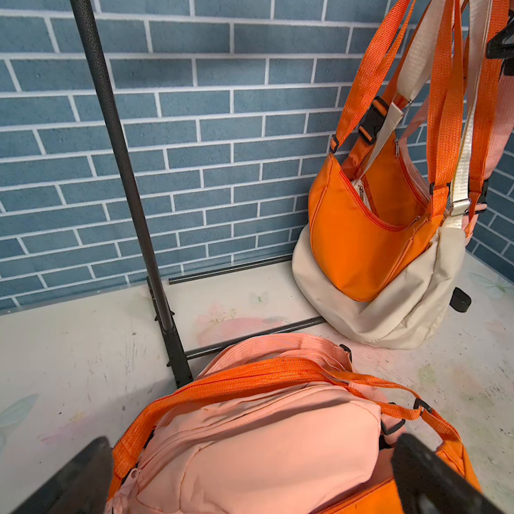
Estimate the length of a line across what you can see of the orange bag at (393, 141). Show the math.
Physical size ≈ 23.8 cm
Opposite edges: (337, 128), (487, 163)
Apparent size = √((487 − 337)² + (163 − 128)²) = 154 px
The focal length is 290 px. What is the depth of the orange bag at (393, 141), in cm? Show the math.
Depth = focal length × physical size / apparent size = 290 × 23.8 / 154 = 44.8 cm
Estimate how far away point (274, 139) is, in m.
0.566
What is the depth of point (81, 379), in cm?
46.1
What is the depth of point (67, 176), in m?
0.460
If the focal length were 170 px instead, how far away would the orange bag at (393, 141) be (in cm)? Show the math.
Depth = focal length × physical size / apparent size = 170 × 23.8 / 154 = 26.3 cm
